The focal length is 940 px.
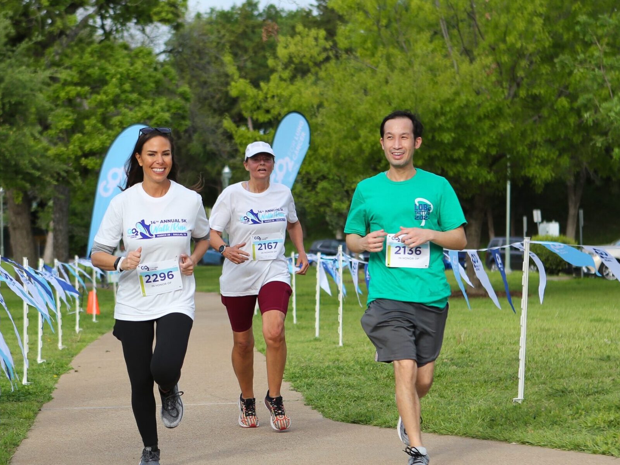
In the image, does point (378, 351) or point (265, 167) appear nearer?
point (378, 351)

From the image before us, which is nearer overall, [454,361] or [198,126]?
[454,361]

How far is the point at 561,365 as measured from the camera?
937 centimetres

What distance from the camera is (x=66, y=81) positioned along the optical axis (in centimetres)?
2904

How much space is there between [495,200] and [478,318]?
4178 centimetres

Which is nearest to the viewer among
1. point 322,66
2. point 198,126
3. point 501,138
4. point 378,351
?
point 378,351

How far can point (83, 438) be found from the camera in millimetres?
6391

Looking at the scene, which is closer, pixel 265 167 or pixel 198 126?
pixel 265 167

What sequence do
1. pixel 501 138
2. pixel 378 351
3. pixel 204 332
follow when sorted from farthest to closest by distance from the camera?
pixel 501 138
pixel 204 332
pixel 378 351

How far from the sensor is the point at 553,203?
65643 mm

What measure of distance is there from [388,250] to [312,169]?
2099 cm

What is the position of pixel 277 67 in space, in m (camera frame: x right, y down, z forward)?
(-1.26, -6.40, 36.53)

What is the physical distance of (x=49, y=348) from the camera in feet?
41.8

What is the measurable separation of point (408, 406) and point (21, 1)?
2664 centimetres

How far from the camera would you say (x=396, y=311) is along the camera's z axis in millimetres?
5213

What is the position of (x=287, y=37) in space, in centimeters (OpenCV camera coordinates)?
(-82, -724, 3493)

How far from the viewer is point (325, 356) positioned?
35.5 ft

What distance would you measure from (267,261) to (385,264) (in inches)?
61.4

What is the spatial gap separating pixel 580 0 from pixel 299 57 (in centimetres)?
1555

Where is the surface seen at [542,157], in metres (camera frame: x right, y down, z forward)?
(5.26, -1.69, 21.32)

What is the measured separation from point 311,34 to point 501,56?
1510 cm

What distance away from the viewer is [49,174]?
2386 cm

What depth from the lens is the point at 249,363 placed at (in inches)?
265
